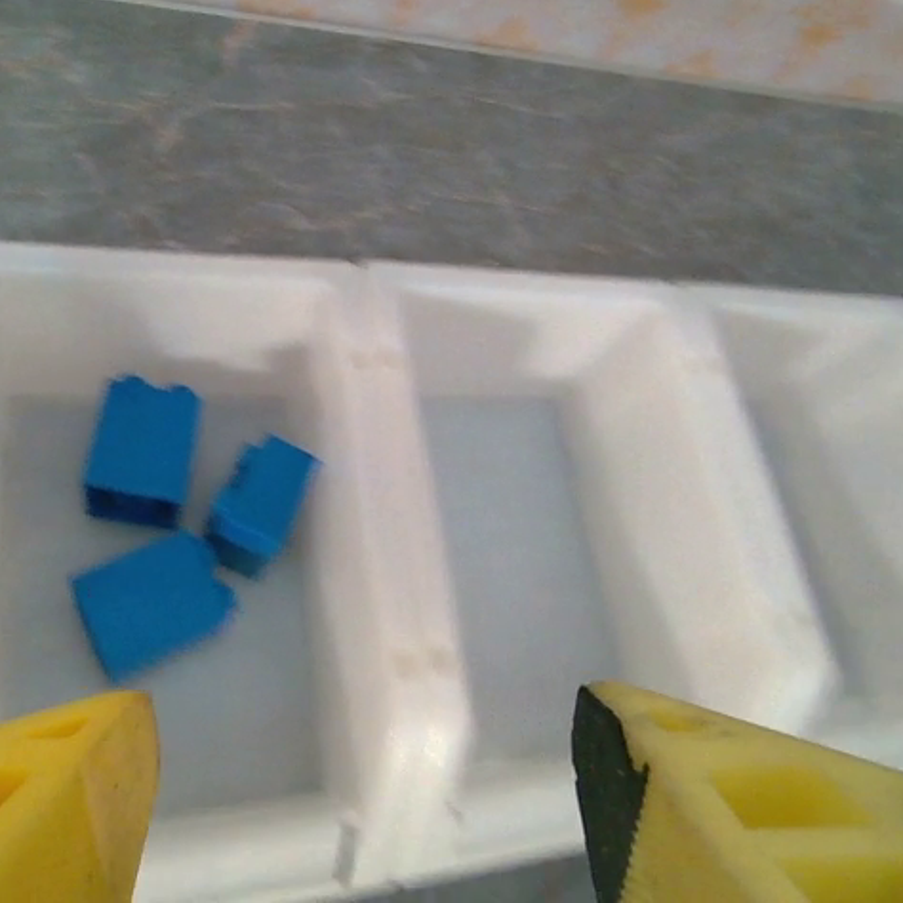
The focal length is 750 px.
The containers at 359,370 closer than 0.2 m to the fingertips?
Yes.
